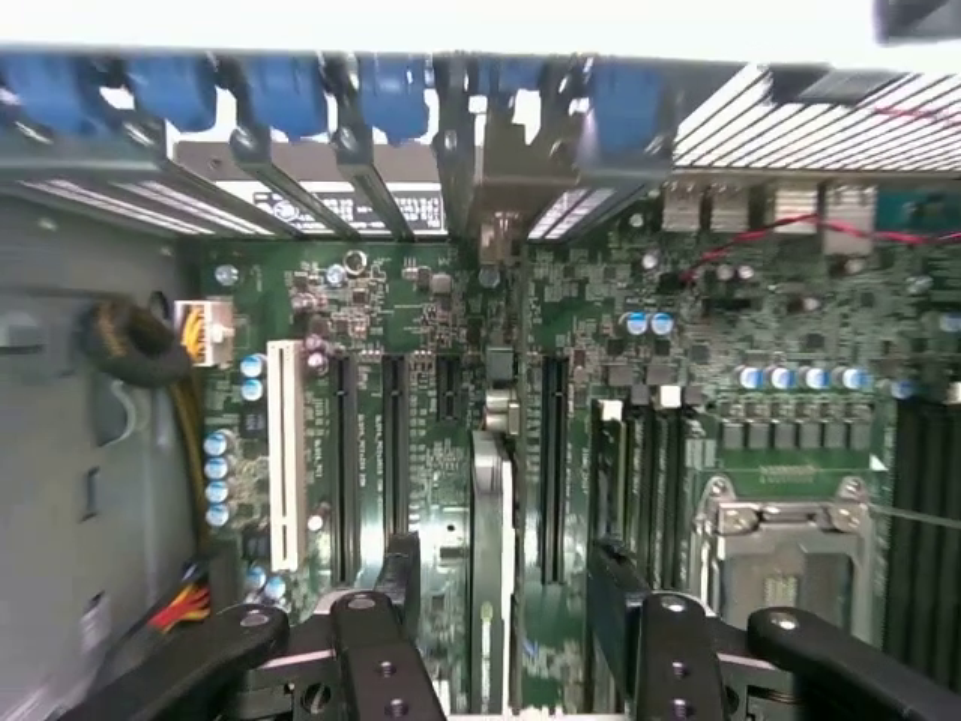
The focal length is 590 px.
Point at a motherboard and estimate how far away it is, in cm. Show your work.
Pixel: (688, 382)
Endpoints: (208, 463), (903, 440)
Apparent size = sqrt((903 - 208)**2 + (463 - 440)**2) = 695 px
Physical size ~ 27.5 cm
Depth = focal length * physical size / apparent size = 590 * 27.5 / 695 = 23.3 cm
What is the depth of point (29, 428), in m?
0.148
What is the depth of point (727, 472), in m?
0.236
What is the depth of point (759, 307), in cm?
23.0
